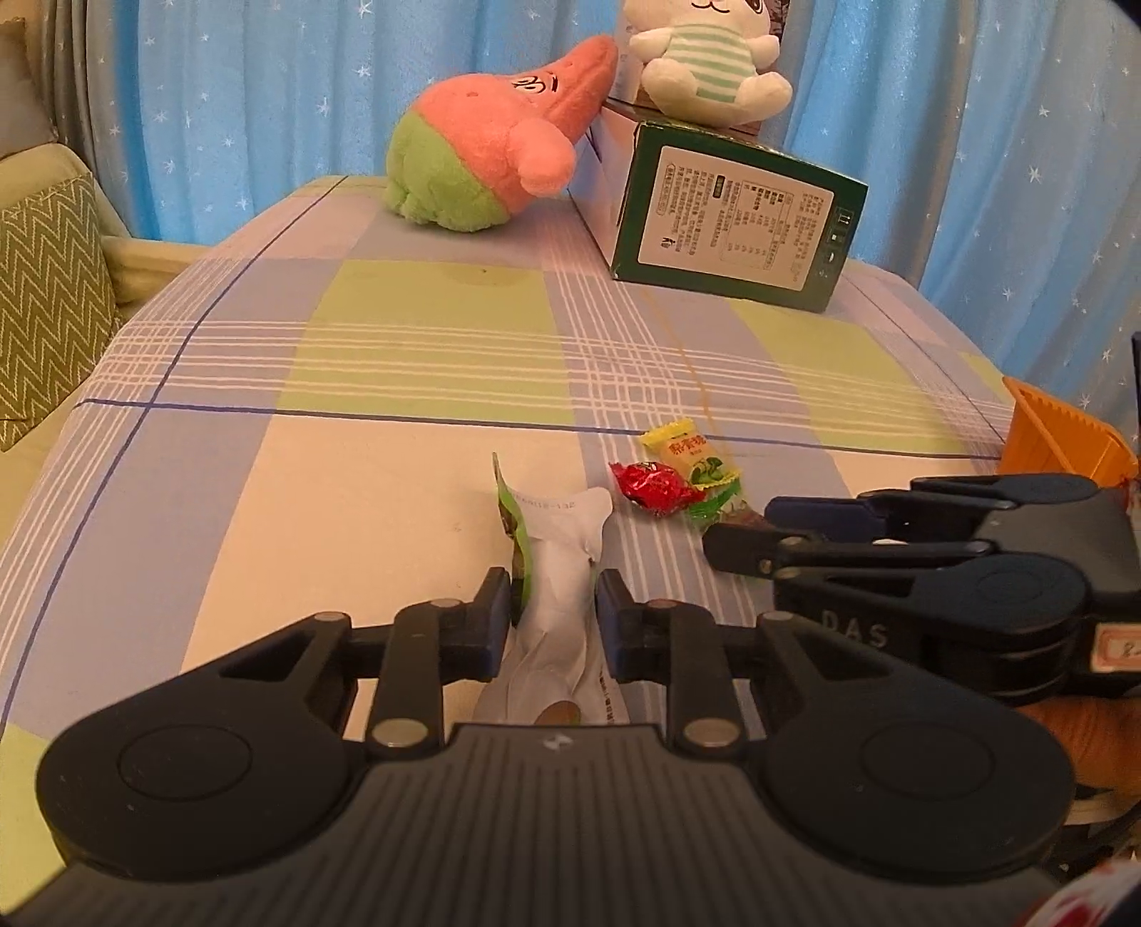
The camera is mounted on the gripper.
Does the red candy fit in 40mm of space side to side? Yes.
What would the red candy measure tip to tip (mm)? 37
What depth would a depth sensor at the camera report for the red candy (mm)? 215
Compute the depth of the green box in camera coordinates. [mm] 353
